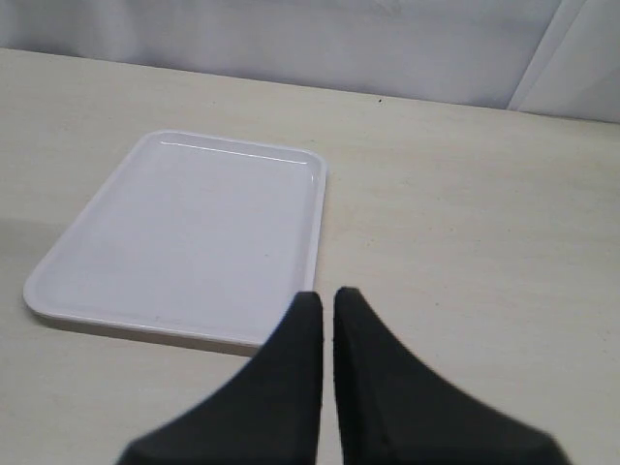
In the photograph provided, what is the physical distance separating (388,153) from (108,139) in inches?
12.35

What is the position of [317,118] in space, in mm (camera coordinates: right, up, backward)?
(11, 121, -616)

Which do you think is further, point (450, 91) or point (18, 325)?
point (450, 91)

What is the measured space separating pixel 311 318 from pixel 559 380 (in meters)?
0.307

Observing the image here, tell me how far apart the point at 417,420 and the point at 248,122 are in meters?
0.551

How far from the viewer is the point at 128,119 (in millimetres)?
560

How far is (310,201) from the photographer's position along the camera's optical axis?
1.530 feet

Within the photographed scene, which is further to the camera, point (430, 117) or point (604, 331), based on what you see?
point (430, 117)

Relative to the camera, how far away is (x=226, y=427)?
0.193 feet

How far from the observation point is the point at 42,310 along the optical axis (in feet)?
1.047

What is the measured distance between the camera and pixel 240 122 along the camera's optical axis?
585mm

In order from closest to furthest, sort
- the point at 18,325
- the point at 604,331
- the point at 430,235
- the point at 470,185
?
the point at 18,325, the point at 604,331, the point at 430,235, the point at 470,185

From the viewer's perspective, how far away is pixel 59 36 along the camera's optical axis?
0.695 meters

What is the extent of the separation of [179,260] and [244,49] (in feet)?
1.313

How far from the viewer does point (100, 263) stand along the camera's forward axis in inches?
14.43

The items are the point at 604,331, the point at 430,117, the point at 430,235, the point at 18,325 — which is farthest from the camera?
the point at 430,117

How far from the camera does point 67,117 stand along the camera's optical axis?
1.789ft

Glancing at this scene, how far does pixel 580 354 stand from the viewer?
35.5 cm

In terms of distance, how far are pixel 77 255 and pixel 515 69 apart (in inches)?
22.83

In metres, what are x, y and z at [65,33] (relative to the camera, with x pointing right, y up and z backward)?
(-0.348, 0.256, -0.691)

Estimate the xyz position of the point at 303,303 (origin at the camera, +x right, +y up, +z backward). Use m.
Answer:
(-0.001, -0.020, -0.106)

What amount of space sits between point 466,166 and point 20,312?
0.460 metres

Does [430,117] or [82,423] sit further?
[430,117]
